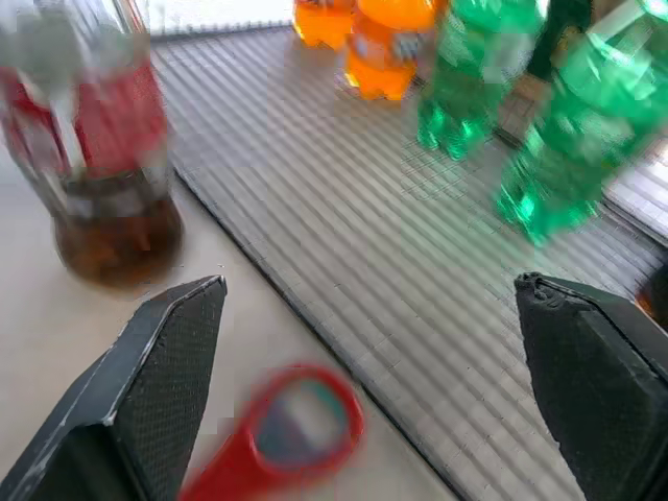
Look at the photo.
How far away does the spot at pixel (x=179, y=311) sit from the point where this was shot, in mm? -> Relative to the camera, the spot at pixel (x=179, y=311) sits at a depth of 75 millimetres.
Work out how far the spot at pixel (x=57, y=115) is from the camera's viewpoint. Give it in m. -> In camera coordinates, the spot at pixel (x=57, y=115) has a depth of 0.131 metres.
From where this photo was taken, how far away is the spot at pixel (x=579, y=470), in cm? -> Relative to the camera, the spot at pixel (x=579, y=470) sits at a depth of 7.2 centimetres.
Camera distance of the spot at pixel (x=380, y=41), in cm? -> In this image, the depth of the spot at pixel (x=380, y=41) is roughly 33.4 centimetres.
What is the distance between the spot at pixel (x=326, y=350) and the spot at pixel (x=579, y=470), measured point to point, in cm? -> The vector from the spot at pixel (x=326, y=350) to the spot at pixel (x=579, y=470) has a length of 13.3 centimetres.
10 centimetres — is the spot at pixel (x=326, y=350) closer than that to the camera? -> no
